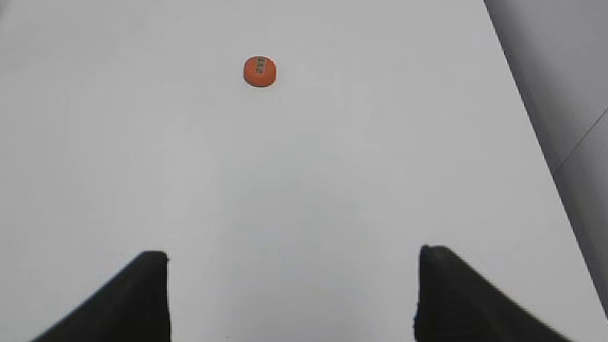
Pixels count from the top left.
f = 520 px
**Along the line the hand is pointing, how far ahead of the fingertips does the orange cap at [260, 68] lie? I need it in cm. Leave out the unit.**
35.3

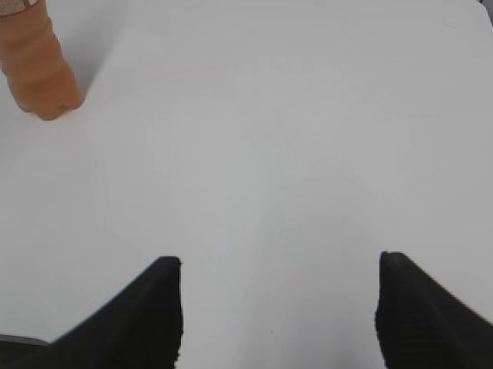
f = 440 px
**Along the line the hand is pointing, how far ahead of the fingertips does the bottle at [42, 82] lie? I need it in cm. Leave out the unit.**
32.8

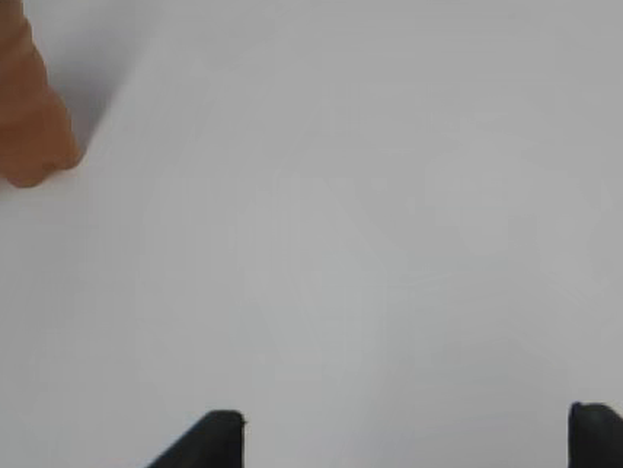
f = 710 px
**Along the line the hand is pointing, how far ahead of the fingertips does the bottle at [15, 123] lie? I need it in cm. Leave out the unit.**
32.6

